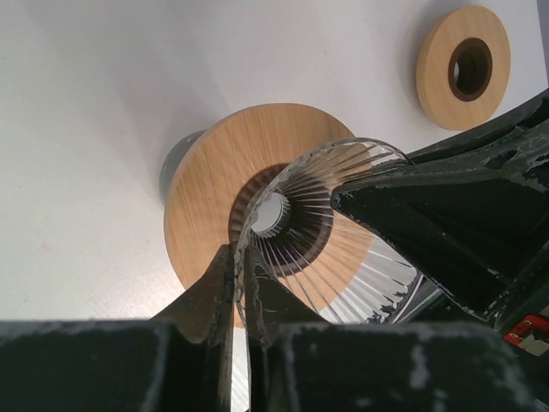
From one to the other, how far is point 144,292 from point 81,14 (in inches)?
8.63

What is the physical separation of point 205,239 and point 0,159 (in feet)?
0.591

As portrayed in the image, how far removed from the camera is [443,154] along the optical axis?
0.504ft

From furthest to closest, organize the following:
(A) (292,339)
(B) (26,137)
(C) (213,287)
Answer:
(B) (26,137) → (C) (213,287) → (A) (292,339)

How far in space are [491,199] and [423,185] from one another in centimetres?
2.2

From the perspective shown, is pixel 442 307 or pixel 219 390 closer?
pixel 219 390

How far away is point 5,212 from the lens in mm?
253

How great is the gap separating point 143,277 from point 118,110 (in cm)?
13.8

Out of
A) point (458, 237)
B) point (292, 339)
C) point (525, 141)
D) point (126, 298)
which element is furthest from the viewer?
point (126, 298)

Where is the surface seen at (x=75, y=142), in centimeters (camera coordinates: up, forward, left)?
(4.7, 26.5, 14.8)

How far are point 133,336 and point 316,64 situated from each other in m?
0.342

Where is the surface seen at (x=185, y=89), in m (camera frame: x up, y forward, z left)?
(0.093, 0.294, 0.071)

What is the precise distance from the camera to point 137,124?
0.927ft

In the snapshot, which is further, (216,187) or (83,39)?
(83,39)

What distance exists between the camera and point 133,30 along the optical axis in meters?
0.267

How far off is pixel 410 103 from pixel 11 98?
1.176 ft

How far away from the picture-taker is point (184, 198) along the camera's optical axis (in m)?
0.168

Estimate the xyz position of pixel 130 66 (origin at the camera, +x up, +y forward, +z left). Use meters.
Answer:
(0.104, 0.272, 0.108)

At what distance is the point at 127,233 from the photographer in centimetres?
29.6

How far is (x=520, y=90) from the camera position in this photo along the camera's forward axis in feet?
1.541

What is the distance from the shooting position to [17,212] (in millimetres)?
257

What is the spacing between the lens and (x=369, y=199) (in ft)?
0.539

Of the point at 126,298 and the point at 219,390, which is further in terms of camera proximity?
the point at 126,298
